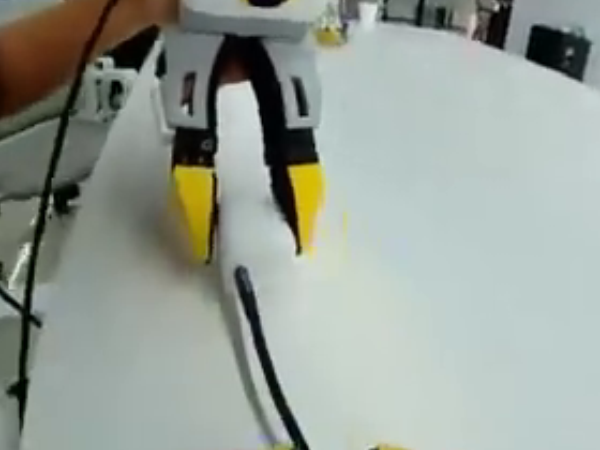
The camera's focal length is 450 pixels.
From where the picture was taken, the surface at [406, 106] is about 60.1 cm away.
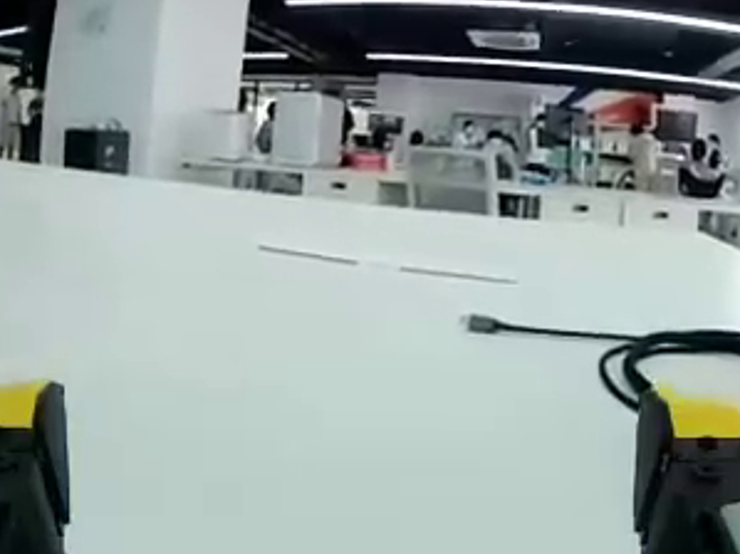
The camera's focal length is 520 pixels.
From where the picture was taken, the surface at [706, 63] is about 478.3 cm away.
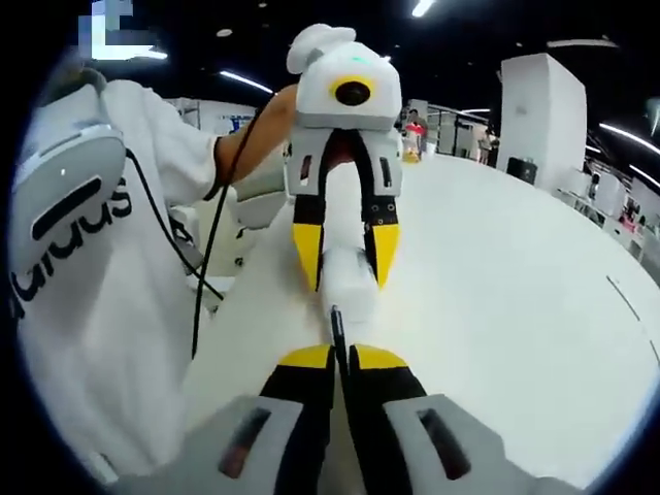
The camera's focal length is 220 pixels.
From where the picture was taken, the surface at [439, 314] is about 15.5 cm away.
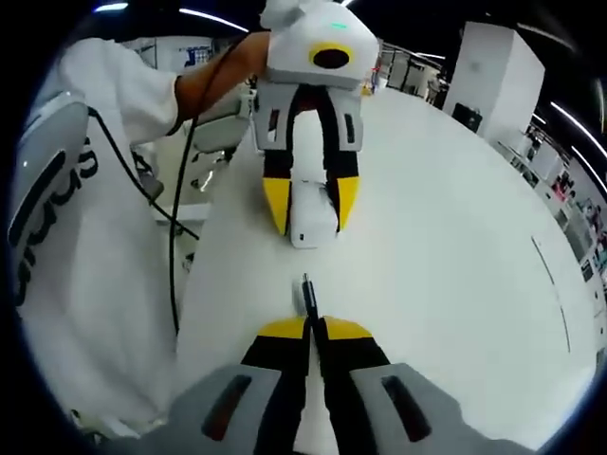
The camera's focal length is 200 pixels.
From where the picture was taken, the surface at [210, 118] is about 105.7 cm away.
